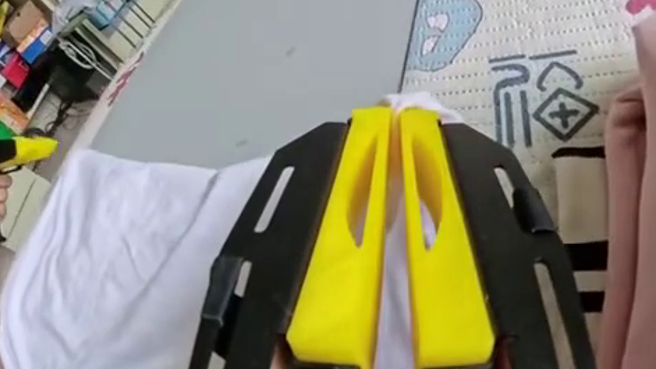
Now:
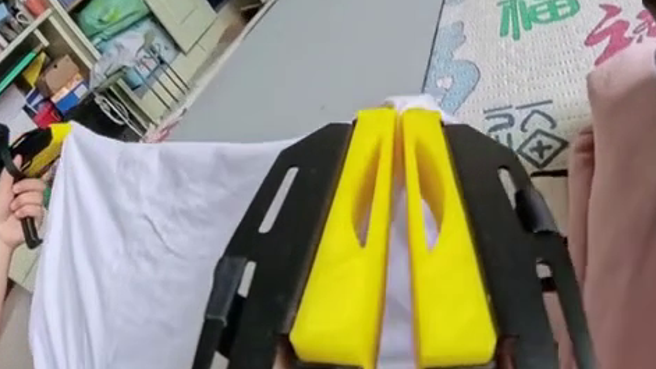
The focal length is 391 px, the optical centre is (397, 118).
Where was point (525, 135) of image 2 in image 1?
[544, 95]
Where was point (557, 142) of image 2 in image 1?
[585, 107]
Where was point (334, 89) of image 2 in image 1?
[310, 28]
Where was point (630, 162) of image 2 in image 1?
out of view
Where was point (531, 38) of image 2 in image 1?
out of view
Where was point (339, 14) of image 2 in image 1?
out of view
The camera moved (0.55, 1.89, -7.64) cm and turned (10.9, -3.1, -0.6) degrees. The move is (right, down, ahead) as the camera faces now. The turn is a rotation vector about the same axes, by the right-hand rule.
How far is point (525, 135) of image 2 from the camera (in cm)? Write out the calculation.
In image 1: (544, 95)
Lens distortion: too large to triangulate
Depth: about 33.7 cm
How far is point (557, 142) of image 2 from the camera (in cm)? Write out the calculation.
In image 1: (585, 107)
Lens distortion: too large to triangulate
Depth: about 31.6 cm
